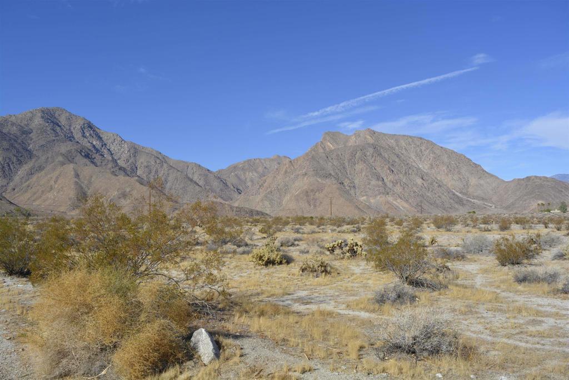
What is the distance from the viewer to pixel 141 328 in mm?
6500

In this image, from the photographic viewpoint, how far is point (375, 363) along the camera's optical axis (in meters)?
6.73

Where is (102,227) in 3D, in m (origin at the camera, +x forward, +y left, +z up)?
(9.43, 4.63, -0.95)

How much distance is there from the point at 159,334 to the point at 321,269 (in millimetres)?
11265

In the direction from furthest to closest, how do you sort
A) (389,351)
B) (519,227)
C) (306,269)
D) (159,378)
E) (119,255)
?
(519,227)
(306,269)
(119,255)
(389,351)
(159,378)

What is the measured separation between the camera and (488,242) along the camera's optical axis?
2348 cm

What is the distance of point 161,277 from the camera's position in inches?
503

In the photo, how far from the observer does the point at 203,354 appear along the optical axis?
22.3ft

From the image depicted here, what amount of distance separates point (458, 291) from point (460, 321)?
338 cm

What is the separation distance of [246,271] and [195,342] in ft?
37.5

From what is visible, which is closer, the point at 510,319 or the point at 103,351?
the point at 103,351

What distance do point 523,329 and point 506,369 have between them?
2.89 meters

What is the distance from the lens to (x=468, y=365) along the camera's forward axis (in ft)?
21.9

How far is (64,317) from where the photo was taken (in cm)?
658

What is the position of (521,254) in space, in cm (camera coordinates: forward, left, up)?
(1808, -1157, -315)

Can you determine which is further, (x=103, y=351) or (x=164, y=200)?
(x=164, y=200)

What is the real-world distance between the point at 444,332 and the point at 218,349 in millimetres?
4576

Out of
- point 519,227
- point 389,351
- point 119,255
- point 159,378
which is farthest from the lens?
point 519,227

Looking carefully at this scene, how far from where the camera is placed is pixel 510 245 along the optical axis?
18.2 metres

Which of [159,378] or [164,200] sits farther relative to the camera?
[164,200]

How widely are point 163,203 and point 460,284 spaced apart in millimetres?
11444

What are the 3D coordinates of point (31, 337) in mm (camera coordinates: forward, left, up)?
(6824, 4665, -2714)

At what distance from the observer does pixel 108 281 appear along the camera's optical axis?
23.0 ft
